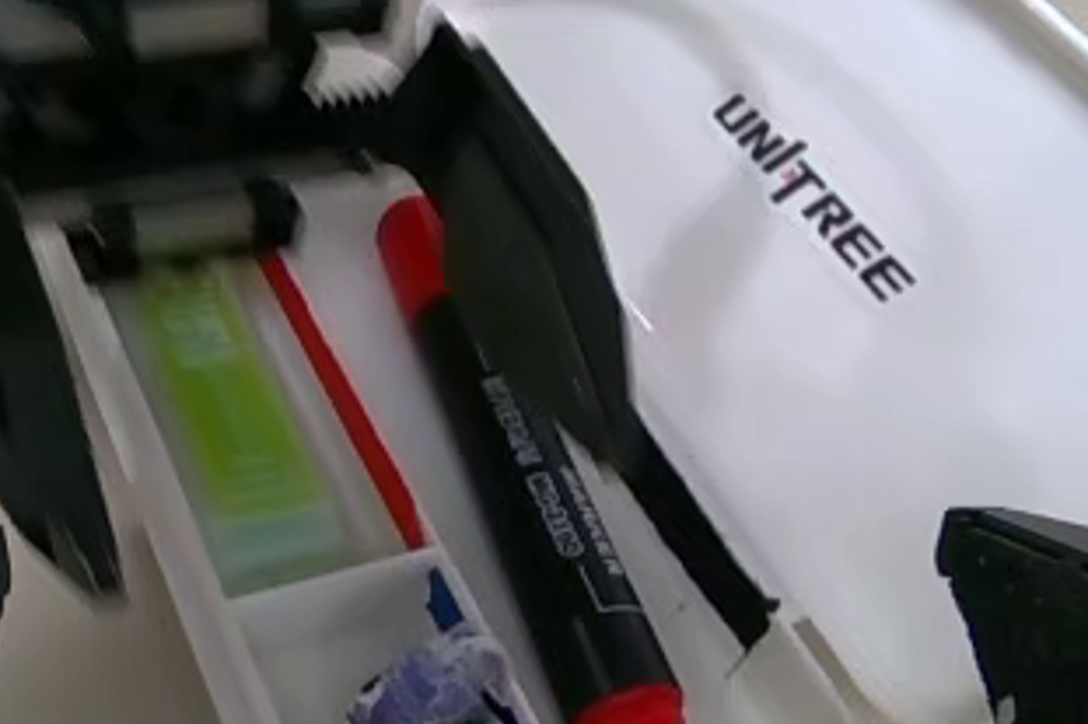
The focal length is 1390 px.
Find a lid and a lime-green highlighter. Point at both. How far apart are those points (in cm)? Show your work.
Lid: at (935, 271), depth ≈ 18.7 cm
Lime-green highlighter: at (260, 491), depth ≈ 19.6 cm
Gap across the image ≈ 9.7 cm
Depth gap = 19.6 − 18.7 = 0.9 cm
Straight-line distance = √(gap across the image² + depth gap²) = √(9.7² + 0.9²) = 9.7 cm
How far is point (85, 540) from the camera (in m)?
0.142
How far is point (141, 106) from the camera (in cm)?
18.7
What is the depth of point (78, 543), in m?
0.142
